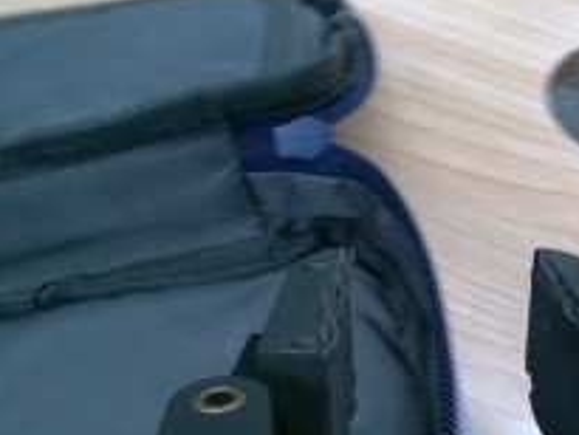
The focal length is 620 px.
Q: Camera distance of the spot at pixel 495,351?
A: 15.3 cm
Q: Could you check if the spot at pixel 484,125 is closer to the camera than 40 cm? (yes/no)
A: yes
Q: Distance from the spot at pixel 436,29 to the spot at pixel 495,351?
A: 12.0 cm
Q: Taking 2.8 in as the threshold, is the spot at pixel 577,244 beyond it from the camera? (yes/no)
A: yes
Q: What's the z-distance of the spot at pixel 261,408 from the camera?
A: 6.7 cm
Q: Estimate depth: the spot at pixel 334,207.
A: 17.3 cm
